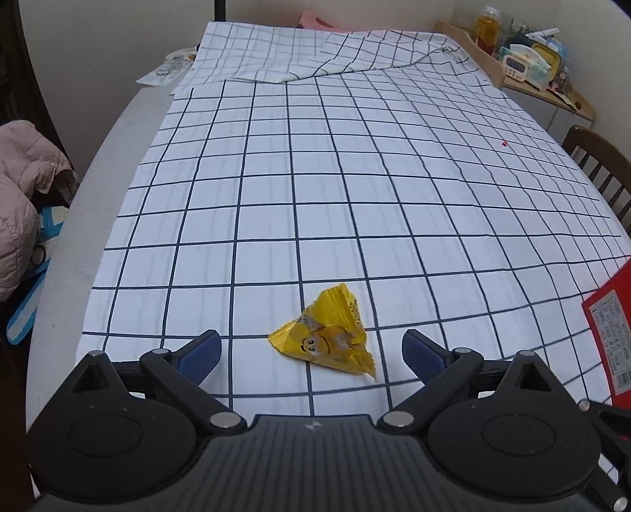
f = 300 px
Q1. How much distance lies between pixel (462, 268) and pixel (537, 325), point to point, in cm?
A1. 8.8 cm.

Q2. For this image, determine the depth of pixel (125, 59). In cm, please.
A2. 55.6 cm.

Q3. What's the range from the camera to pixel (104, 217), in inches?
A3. 9.1 in.

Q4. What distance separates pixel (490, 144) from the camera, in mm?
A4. 345 mm.

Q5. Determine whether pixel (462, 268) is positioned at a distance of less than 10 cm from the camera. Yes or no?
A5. No.

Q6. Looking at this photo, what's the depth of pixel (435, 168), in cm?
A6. 29.2 cm.

